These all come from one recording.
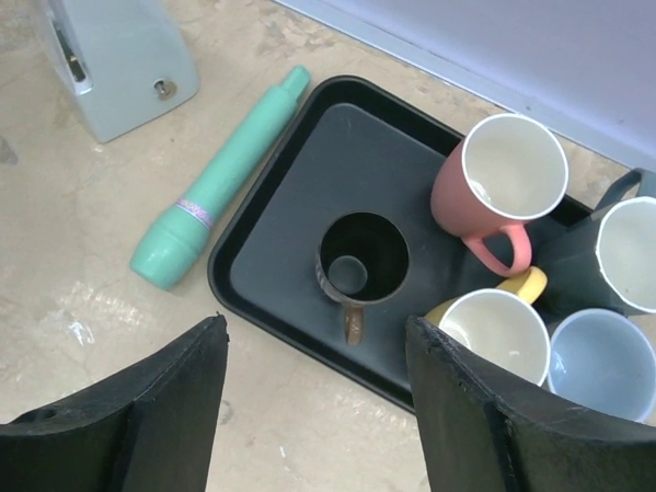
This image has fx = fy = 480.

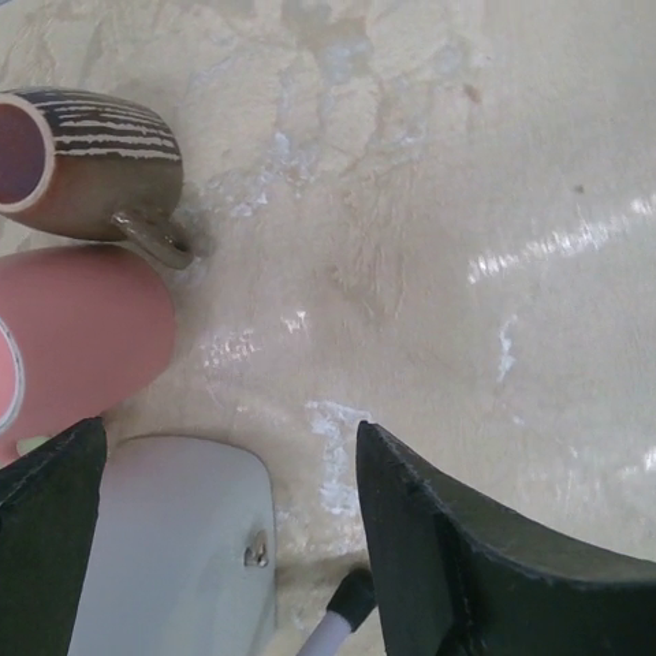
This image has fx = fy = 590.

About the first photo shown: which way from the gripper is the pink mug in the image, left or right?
right
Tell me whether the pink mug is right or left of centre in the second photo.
left
